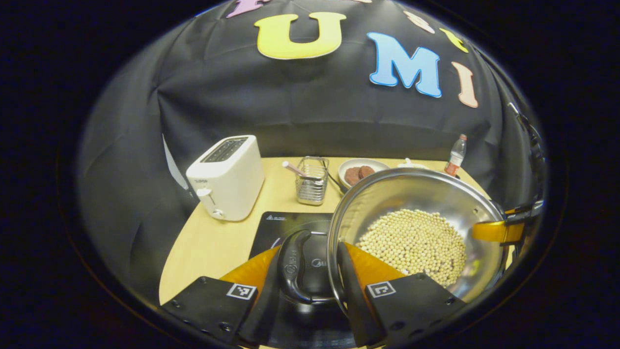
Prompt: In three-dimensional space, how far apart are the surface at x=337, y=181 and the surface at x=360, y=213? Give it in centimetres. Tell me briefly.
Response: Somewhere around 32.3 cm.

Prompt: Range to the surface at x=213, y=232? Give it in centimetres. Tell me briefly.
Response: Maybe 34.7 cm.

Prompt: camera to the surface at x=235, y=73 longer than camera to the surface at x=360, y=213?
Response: yes

